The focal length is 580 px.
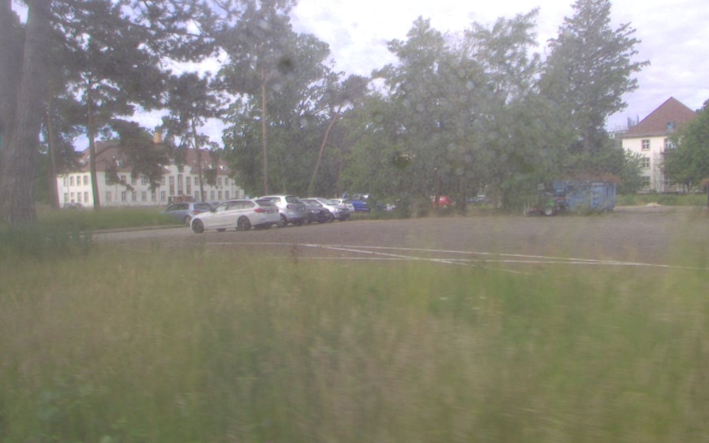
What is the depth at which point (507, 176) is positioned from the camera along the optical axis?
3091cm

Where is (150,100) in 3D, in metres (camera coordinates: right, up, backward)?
(-6.38, 3.61, -18.08)

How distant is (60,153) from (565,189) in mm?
69915

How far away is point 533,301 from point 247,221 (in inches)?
881

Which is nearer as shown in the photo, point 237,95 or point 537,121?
point 237,95

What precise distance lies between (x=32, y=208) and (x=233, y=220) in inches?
504

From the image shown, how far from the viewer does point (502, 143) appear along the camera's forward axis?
27065mm

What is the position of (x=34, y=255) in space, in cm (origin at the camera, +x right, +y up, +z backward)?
(-607, -62, -1102)

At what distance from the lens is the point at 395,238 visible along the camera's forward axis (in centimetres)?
1611

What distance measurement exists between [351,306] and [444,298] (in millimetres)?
1177

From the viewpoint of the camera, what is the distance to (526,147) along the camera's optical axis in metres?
27.1

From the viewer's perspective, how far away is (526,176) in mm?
28121

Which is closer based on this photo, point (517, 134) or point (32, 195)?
point (32, 195)

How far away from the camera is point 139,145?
40396 mm

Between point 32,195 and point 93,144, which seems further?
point 93,144

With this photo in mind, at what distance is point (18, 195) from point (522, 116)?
76.2 ft

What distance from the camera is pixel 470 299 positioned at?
5351 millimetres

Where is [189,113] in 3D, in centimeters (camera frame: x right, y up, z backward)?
(-556, 351, -1955)

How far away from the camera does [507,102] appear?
31.6 m

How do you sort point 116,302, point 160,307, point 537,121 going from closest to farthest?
point 116,302 < point 160,307 < point 537,121

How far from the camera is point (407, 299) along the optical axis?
532 centimetres

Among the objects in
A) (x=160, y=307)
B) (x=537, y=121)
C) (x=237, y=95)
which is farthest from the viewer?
(x=537, y=121)

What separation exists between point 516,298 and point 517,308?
0.53 m
